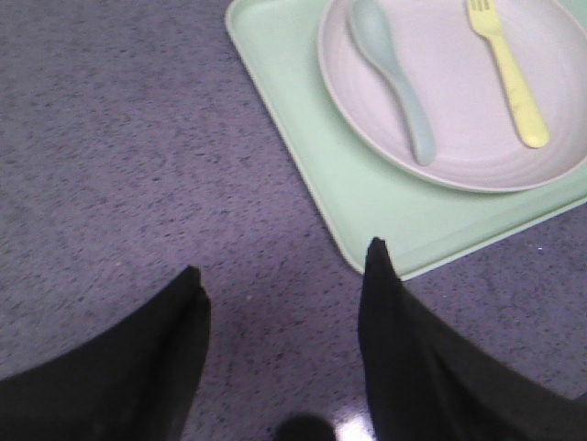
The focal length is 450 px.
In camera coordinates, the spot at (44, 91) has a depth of 34 cm.
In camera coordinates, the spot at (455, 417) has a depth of 7 cm.
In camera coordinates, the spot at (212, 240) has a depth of 30 cm.
